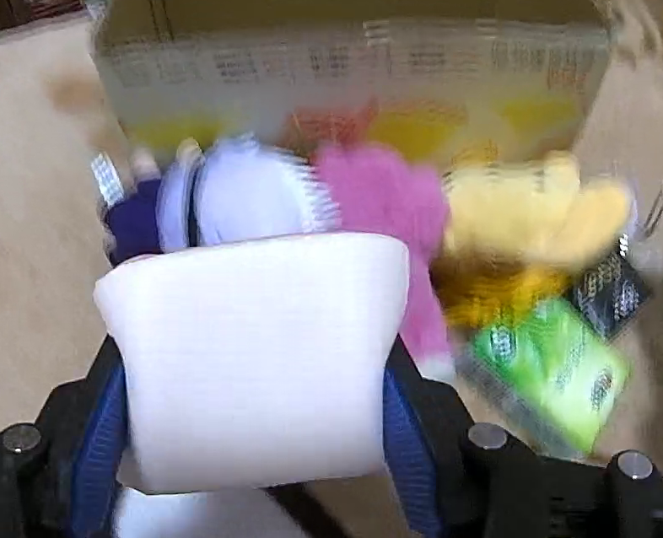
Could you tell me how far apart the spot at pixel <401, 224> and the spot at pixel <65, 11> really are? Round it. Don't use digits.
One hundred fifteen centimetres.
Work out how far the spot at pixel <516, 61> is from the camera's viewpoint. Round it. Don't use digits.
Twenty-one centimetres.
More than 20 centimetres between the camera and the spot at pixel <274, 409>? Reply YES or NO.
NO.
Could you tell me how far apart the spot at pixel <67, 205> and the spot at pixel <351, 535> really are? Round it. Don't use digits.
Twenty-three centimetres.
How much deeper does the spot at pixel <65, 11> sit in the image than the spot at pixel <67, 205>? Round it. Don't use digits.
Seventy-one centimetres.
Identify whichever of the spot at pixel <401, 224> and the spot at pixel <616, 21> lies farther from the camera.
The spot at pixel <616, 21>.
